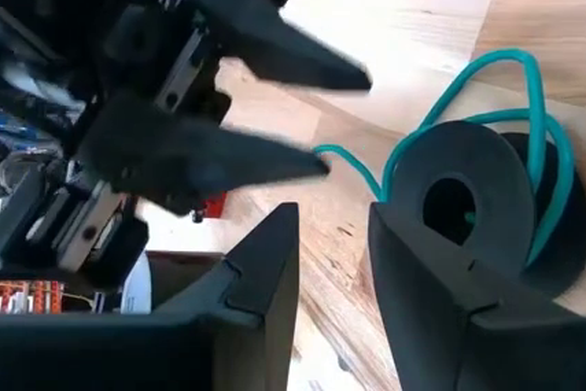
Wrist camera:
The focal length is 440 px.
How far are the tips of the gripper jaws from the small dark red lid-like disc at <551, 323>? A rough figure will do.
Small dark red lid-like disc not found.
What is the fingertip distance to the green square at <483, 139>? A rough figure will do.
Not in this picture.
